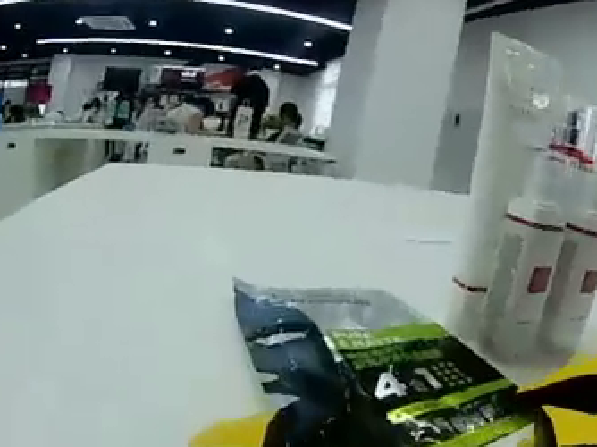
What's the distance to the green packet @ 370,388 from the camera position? 14.3 centimeters.
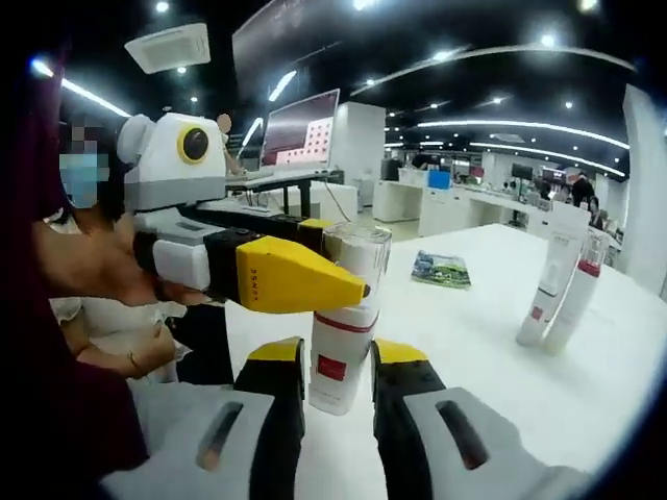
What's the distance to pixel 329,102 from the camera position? 52.9 centimeters.
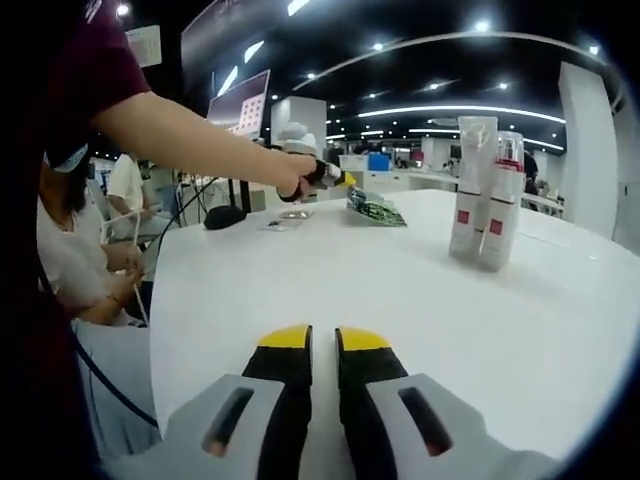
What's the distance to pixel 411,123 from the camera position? 473.0 centimeters.
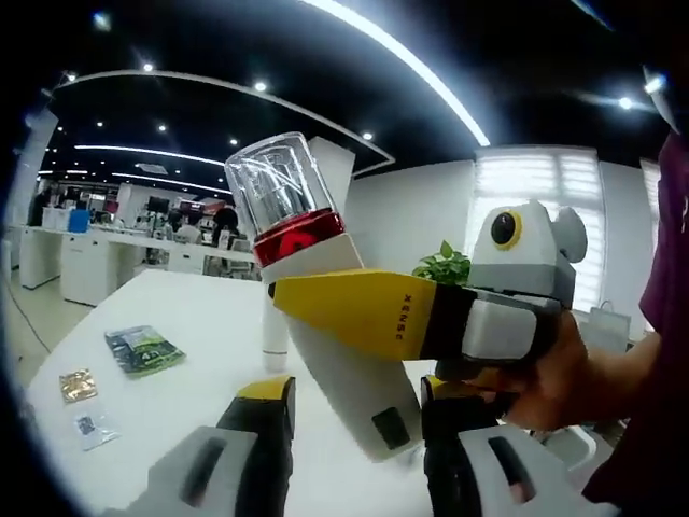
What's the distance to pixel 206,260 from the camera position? 201.5 centimeters.
